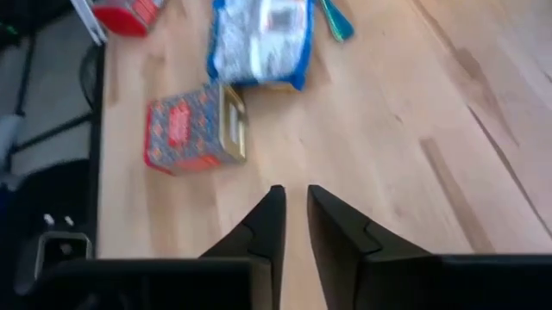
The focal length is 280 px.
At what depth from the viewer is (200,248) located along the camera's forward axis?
0.806 ft

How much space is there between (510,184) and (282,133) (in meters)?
0.173

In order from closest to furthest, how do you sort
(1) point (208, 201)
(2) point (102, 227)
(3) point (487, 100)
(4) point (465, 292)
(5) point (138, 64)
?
(4) point (465, 292)
(3) point (487, 100)
(1) point (208, 201)
(2) point (102, 227)
(5) point (138, 64)

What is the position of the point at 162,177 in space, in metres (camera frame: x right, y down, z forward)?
(-0.114, 0.026, 0.286)

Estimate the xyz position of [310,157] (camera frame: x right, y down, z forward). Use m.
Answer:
(0.031, 0.004, 0.242)

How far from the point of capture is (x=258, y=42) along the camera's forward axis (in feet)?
0.848

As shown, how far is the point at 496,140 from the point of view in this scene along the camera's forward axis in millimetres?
200

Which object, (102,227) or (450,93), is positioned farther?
(102,227)

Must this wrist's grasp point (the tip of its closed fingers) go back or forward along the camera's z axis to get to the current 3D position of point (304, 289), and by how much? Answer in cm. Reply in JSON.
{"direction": "forward", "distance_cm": 9.9}

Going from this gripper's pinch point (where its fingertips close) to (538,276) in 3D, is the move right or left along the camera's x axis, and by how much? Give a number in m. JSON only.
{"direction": "right", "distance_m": 0.023}

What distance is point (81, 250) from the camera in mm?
265

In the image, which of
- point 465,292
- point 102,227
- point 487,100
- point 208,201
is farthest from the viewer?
point 102,227

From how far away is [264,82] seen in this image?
0.259 meters

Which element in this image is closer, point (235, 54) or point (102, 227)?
point (235, 54)

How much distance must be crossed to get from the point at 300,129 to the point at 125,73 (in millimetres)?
259

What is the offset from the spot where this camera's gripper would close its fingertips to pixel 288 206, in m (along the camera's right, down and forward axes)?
(0.001, 0.026, 0.124)

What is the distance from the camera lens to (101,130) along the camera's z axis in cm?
34.3

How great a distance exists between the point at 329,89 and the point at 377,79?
0.043 meters

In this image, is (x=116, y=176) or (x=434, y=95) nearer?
(x=434, y=95)

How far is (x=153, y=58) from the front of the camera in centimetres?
35.8

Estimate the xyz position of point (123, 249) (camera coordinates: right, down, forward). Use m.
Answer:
(-0.147, 0.094, 0.271)

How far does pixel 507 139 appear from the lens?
198 mm

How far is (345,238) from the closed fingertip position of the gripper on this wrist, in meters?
0.039

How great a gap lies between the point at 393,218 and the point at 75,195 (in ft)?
1.083

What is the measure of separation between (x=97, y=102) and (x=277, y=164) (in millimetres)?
271

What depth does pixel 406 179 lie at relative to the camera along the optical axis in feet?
0.692

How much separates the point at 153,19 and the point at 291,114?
0.840 feet
